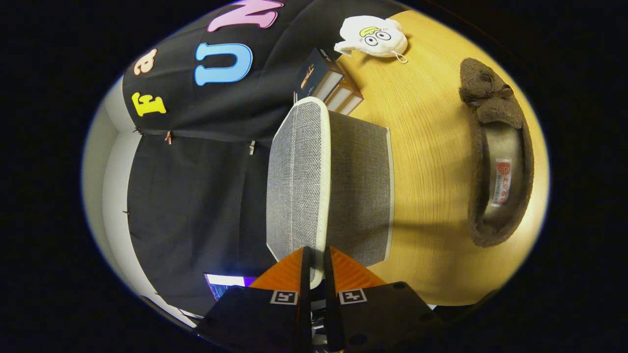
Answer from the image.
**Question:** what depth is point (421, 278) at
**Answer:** 18.0 cm, roughly.

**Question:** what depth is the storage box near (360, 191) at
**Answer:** 21.5 cm, roughly.

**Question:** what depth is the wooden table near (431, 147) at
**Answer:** 20.1 cm, roughly.

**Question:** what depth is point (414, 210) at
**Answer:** 23.1 cm, roughly.

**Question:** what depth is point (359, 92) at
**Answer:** 33.7 cm, roughly.

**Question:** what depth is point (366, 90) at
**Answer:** 33.8 cm, roughly.

